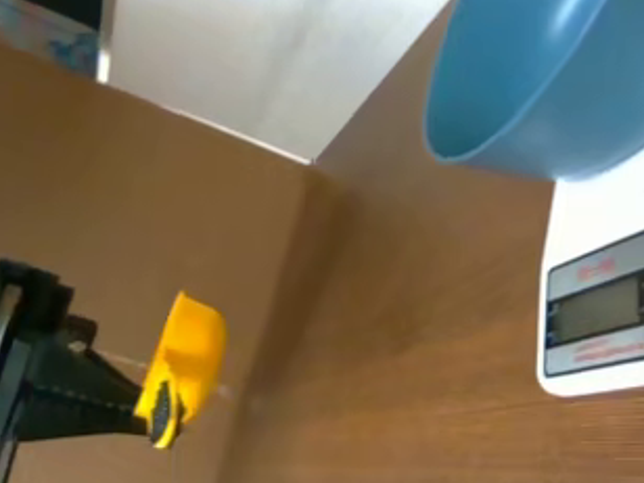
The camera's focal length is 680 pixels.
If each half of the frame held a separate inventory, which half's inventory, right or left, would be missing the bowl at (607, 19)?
left

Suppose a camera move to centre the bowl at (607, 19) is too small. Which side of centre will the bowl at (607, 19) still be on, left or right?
right

